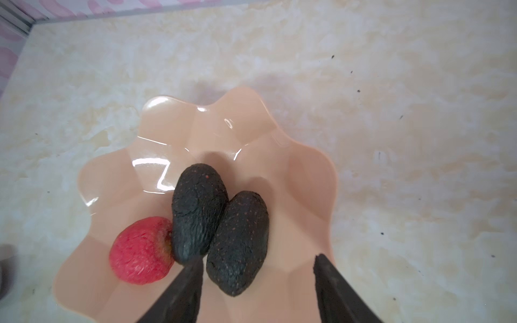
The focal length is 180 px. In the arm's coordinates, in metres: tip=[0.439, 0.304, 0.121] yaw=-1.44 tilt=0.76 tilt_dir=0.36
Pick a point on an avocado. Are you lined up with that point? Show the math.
Avocado: at (237, 251)
Where the gripper would land, going straight down: (273, 241)
Gap right in the image ≈ -0.026 m
Gap up in the image ≈ -0.005 m
Image right, in the arm's axes = (cos(yaw), sin(yaw)) = (cos(-1.44), sin(-1.44)) = (0.130, -0.991)
Image up, in the arm's axes = (-sin(yaw), cos(yaw)) = (0.991, 0.130)
Move = gap right · image right + gap up · image up = -0.026 · (0.130, -0.991) + (-0.005) · (0.991, 0.130) = (-0.008, 0.025) m
New position = tip + move = (0.439, 0.304) + (-0.008, 0.025) = (0.431, 0.329) m
Length of the move = √((-0.008)² + 0.025²) = 0.026 m
Lined up (within 0.02 m)? 0.026 ≥ 0.02, so no
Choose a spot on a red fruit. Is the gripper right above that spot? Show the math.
Red fruit: at (140, 255)
Where the gripper would land, going straight down: (273, 241)
Gap right in the image ≈ -0.109 m
Gap up in the image ≈ -0.008 m
Image right, in the arm's axes = (cos(yaw), sin(yaw)) = (cos(-1.44), sin(-1.44)) = (0.130, -0.991)
Image up, in the arm's axes = (-sin(yaw), cos(yaw)) = (0.991, 0.130)
Move = gap right · image right + gap up · image up = -0.109 · (0.130, -0.991) + (-0.008) · (0.991, 0.130) = (-0.022, 0.107) m
New position = tip + move = (0.439, 0.304) + (-0.022, 0.107) = (0.417, 0.411) m
Length of the move = √((-0.022)² + 0.107²) = 0.109 m
Lined up (within 0.02 m)? 0.109 ≥ 0.02, so no
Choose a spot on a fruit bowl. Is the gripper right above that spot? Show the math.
Fruit bowl: at (229, 135)
Where the gripper would land, going straight down: (273, 241)
Gap right in the image ≈ -0.043 m
Gap up in the image ≈ 0.100 m
Image right, in the arm's axes = (cos(yaw), sin(yaw)) = (cos(-1.44), sin(-1.44)) = (0.130, -0.991)
Image up, in the arm's axes = (-sin(yaw), cos(yaw)) = (0.991, 0.130)
Move = gap right · image right + gap up · image up = -0.043 · (0.130, -0.991) + 0.100 · (0.991, 0.130) = (0.094, 0.056) m
New position = tip + move = (0.439, 0.304) + (0.094, 0.056) = (0.533, 0.360) m
Length of the move = √(0.094² + 0.056²) = 0.109 m
Lined up (within 0.02 m)? 0.109 ≥ 0.02, so no
